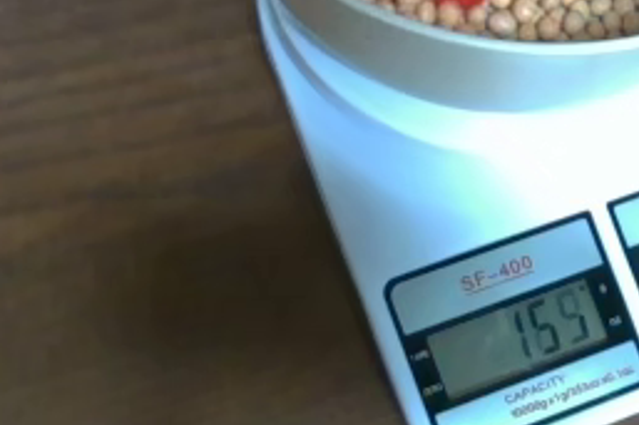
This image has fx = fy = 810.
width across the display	0.020 m
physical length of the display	0.050 m
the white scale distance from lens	0.244 m
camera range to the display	0.240 m
